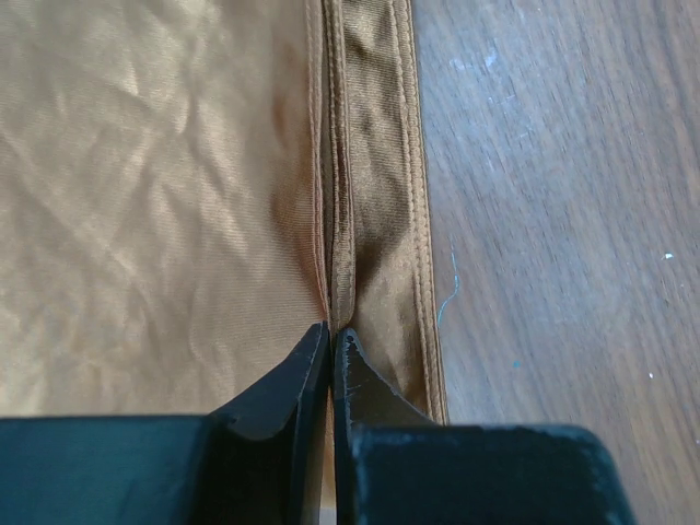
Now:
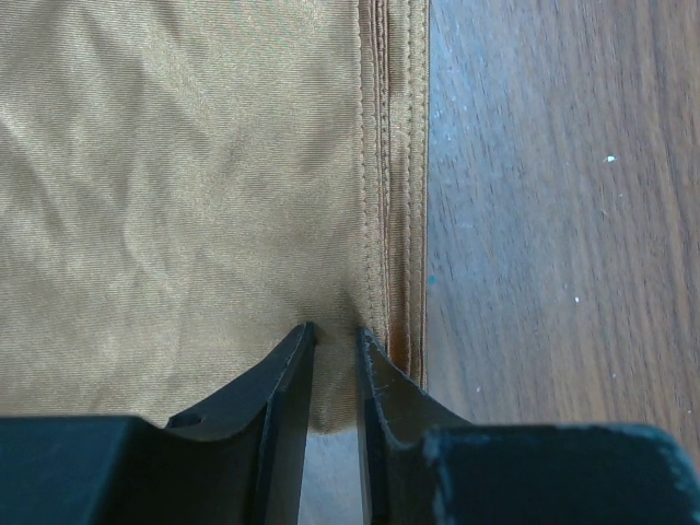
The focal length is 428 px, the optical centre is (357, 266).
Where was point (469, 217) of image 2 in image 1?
[544, 312]
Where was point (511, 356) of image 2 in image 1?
[593, 425]
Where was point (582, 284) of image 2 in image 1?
[654, 362]
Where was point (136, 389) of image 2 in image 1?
hidden
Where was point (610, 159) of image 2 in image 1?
[669, 256]
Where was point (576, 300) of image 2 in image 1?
[651, 376]
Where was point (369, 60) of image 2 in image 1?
moved
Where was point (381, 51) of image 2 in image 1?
moved
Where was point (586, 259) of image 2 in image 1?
[656, 341]
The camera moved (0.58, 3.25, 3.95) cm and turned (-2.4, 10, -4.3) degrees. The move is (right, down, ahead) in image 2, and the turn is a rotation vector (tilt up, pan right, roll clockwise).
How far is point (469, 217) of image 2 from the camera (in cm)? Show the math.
In image 1: (544, 312)
Lens distortion: small
Without the rotation = (544, 312) rotated by (2.4, -10, 4.3) degrees = (457, 302)
Parallax in y = 302 - 217 = 85 px
Pixels from centre = 302 - 266 = 36 px
Depth = (focal length * move down - pixels from centre * move ahead) / parallax = (428 * 3.25 - 36 * 3.95) / 85 = (1391 - 142.2) / 85 = 1248.8 / 85 = 14.7 cm
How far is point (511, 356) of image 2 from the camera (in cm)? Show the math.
In image 1: (593, 425)
Lens distortion: small
Without the rotation = (593, 425) rotated by (2.4, -10, 4.3) degrees = (490, 407)
Parallax in y = 407 - 356 = 51 px
Pixels from centre = 407 - 266 = 141 px
Depth = (focal length * move down - pixels from centre * move ahead) / parallax = (428 * 3.25 - 141 * 3.95) / 51 = (1391 - 556.95) / 51 = 834.05 / 51 = 16.4 cm
